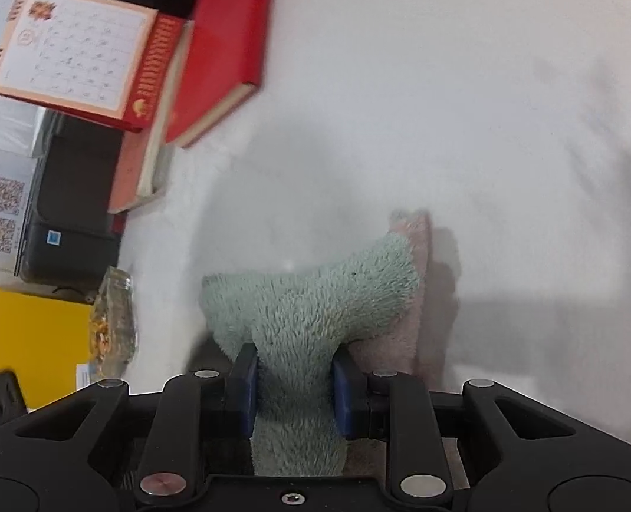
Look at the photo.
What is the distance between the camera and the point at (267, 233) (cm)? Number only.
31.6
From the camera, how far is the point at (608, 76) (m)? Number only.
0.137
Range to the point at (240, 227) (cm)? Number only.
35.2
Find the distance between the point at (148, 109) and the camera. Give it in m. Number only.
0.532
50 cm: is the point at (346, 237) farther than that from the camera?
no
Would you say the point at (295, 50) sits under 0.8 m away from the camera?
yes
